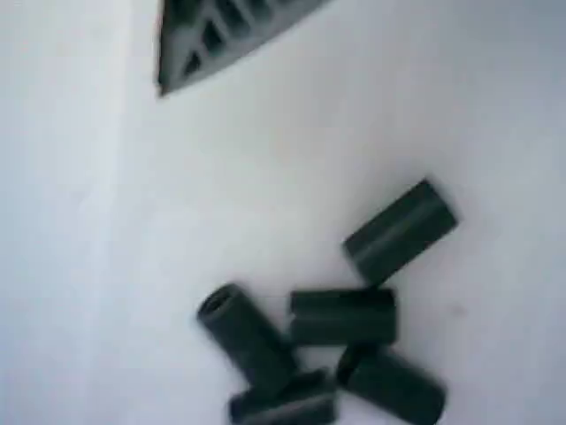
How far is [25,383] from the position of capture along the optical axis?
0.237 m

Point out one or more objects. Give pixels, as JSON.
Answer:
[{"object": "sleeves", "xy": [345, 336]}]

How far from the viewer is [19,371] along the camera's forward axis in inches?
9.45
